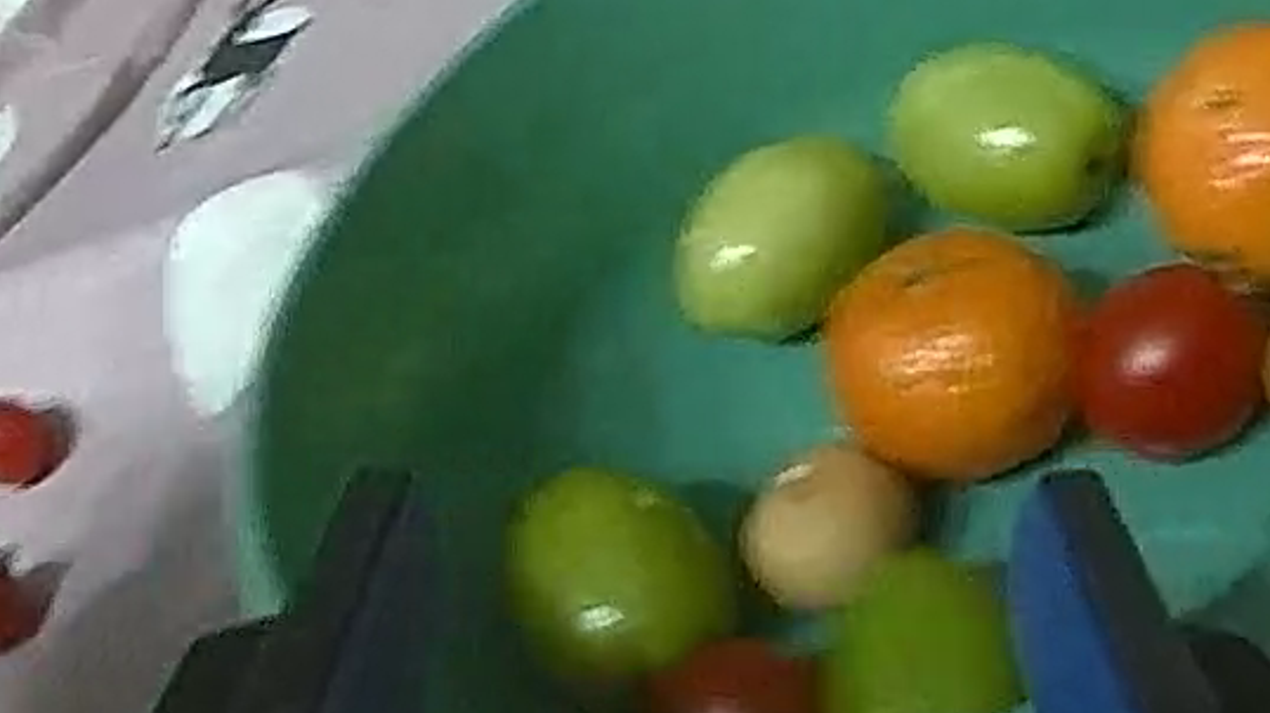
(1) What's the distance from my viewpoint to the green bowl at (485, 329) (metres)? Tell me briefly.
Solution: The green bowl at (485, 329) sits 0.275 m from the camera.
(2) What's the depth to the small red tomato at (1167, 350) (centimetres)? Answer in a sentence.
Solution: From the viewpoint of this photo, the small red tomato at (1167, 350) is 21.5 cm away.
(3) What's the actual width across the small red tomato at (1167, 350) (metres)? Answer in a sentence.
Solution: The span of the small red tomato at (1167, 350) from edge to edge is 0.030 m.
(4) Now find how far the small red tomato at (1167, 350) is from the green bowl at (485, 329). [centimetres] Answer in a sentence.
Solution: Between the green bowl at (485, 329) and the small red tomato at (1167, 350), the distance is 12.9 cm.
